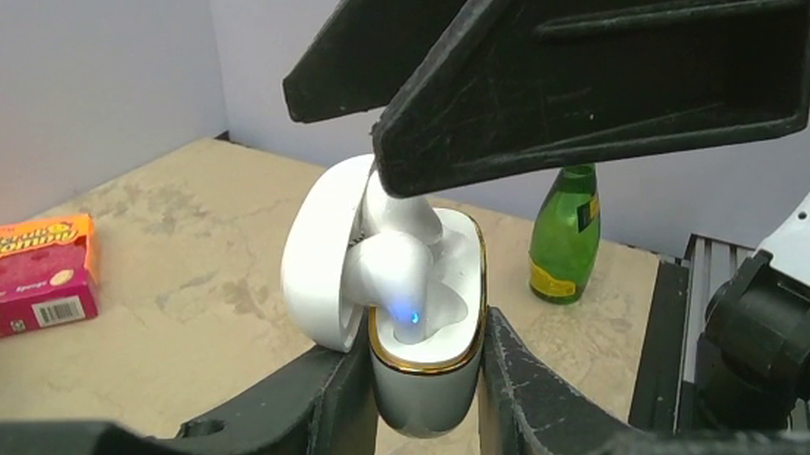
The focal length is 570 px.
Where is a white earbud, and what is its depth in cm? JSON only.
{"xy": [398, 278], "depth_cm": 10.2}
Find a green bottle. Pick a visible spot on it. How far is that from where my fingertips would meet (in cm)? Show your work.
Where the fingertips would meet: pixel (429, 320), depth: about 14.8 cm
Green bottle: pixel (565, 237), depth: about 55.5 cm
Ahead = object depth - fingertip depth = 55.5 - 14.8 = 40.7 cm
Right of the fingertips: about 10.9 cm
Down from the fingertips: about -1.4 cm
Distance = sqrt(ahead^2 + right^2 + down^2) = sqrt(40.7^2 + 10.9^2 + (-1.4)^2) = 42.2 cm
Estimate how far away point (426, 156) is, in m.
0.098
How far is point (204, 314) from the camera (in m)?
0.550
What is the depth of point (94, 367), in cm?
48.4
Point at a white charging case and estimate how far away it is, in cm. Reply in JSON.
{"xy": [421, 377], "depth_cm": 10.3}
